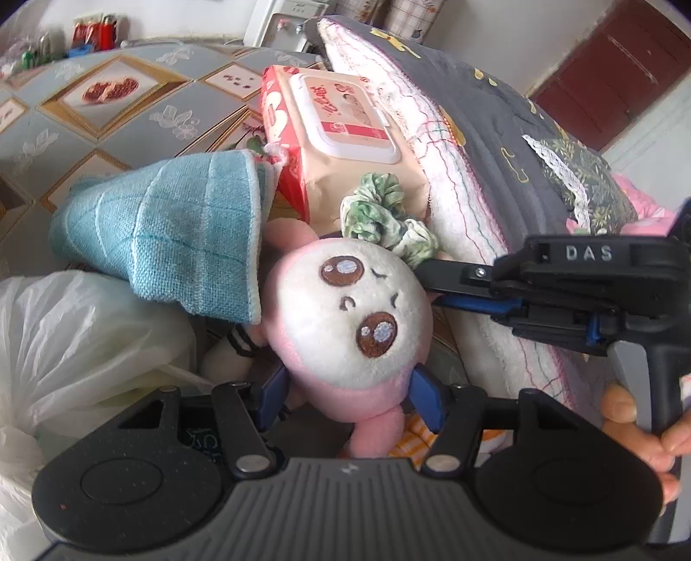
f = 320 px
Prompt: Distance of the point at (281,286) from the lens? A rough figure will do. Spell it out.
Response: six inches

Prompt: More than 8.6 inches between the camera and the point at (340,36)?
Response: yes

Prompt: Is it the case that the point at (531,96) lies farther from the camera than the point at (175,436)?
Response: yes

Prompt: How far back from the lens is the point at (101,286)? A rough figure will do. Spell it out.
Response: four inches

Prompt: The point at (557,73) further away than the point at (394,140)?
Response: yes

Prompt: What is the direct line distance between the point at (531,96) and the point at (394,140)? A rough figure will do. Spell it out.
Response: one hundred nine inches

